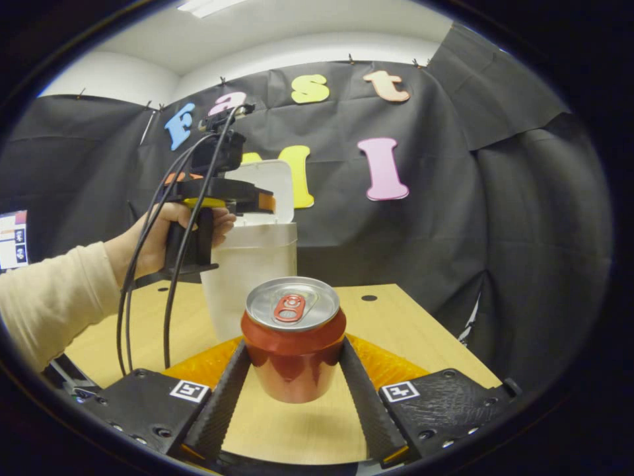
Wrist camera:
which one is more distant the spot at (315, 357) or the wooden worktop at pixel (395, 330)
A: the wooden worktop at pixel (395, 330)
B: the spot at (315, 357)
A: the wooden worktop at pixel (395, 330)
which one is more distant the spot at (159, 325) or the spot at (207, 224)
A: the spot at (159, 325)
B: the spot at (207, 224)
A: the spot at (159, 325)
which one is more distant the red pop can at pixel (293, 340) or the spot at (429, 339)
A: the red pop can at pixel (293, 340)
B: the spot at (429, 339)
B: the spot at (429, 339)
which one is more distant the spot at (417, 385) or the spot at (422, 268)
A: the spot at (422, 268)
B: the spot at (417, 385)
A: the spot at (422, 268)
Report the depth value at the spot at (411, 256).
A: 500 millimeters
B: 782 millimeters
C: 1223 millimeters
B: 782 millimeters
Find the real distance, not the image one, between the wooden worktop at pixel (395, 330) and the spot at (417, 385).
A: 453 millimeters
B: 234 millimeters
A: 453 millimeters
